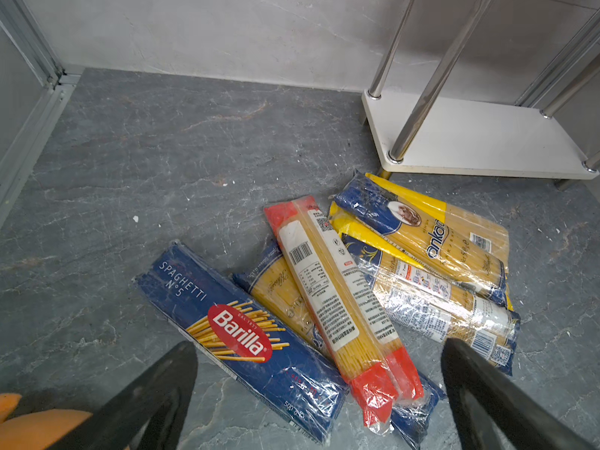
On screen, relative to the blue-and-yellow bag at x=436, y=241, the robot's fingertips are lower.
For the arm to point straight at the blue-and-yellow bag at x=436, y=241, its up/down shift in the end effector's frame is 11.3 cm down.
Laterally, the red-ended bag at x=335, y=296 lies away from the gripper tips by 2.0 cm right.
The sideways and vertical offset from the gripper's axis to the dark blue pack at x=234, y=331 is 9.1 cm left and 14.1 cm down.
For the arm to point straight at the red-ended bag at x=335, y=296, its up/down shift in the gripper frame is 12.3 cm down.
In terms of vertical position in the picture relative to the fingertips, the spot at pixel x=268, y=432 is further down.
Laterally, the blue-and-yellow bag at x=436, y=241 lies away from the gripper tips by 17.4 cm right.
